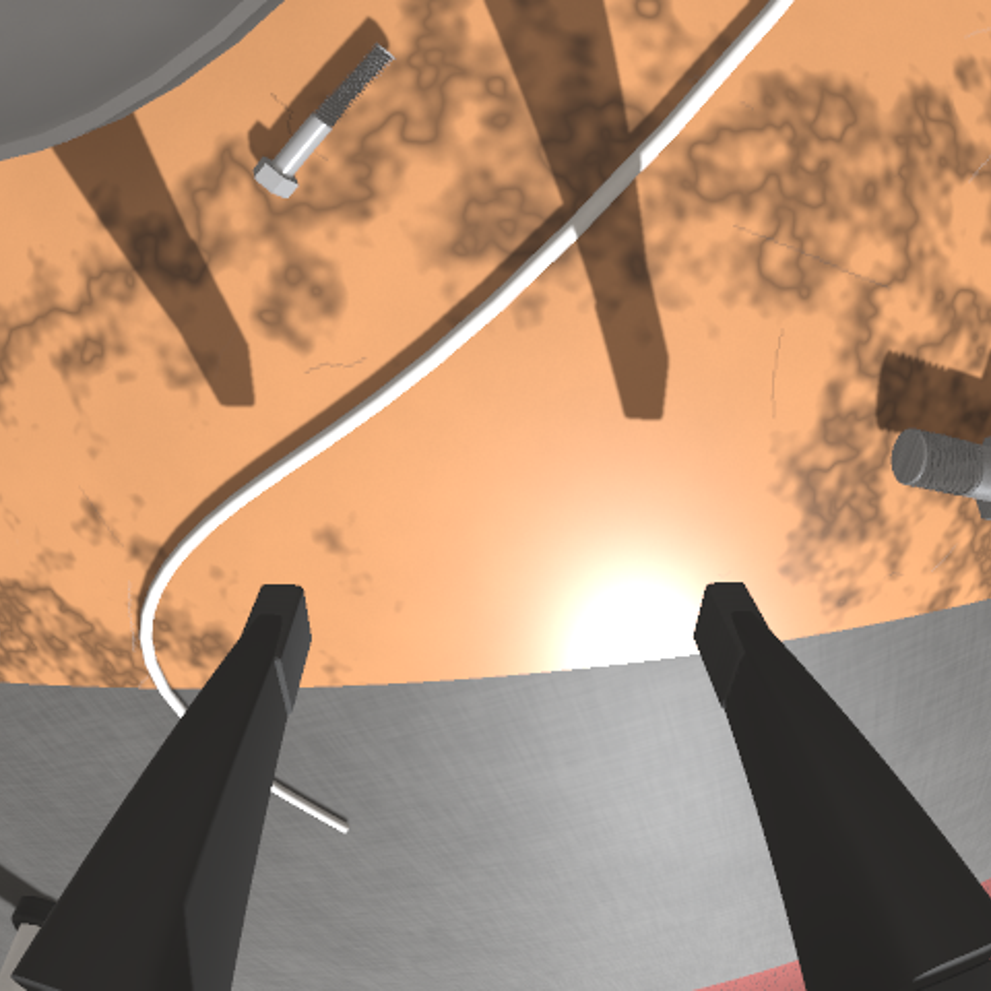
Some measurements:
Tell me the gap between the fingertips and the bolt at pixel (x=977, y=471). Use cm.
Answer: 13.6 centimetres.
For the TCP to reach the bolt at pixel (x=318, y=126), what translation is needed in the TCP frame in cm?
Answer: Left 4.1 centimetres, then up 10.1 centimetres, then forward 3.2 centimetres.
Determine if the end effector, advanced 2.7 centimetres along its pointing direction, would still be short of the spot at pixel (x=56, y=795).
Answer: Yes.
Find: distance between gripper tips and the spot at pixel (x=630, y=531). Use cm.
Answer: 5.1 centimetres.
From the hand camera, give the spot at pixel (x=56, y=795)'s vertical offset from the gripper centerline. Use cm.
Answer: Down 16.2 centimetres.
does the tool need to go right to center on the spot at pixel (x=56, y=795)
Answer: No.
